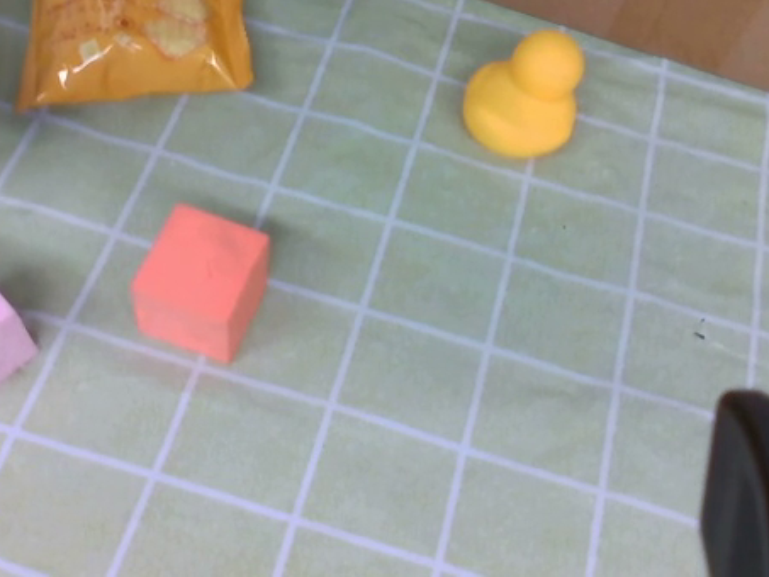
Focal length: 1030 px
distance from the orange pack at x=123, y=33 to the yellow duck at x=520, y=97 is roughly 15.8 centimetres
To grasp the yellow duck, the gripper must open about 4.3 centimetres.
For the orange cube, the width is 4.3 centimetres.
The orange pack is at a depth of 40.2 centimetres.
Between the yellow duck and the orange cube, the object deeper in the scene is the yellow duck.
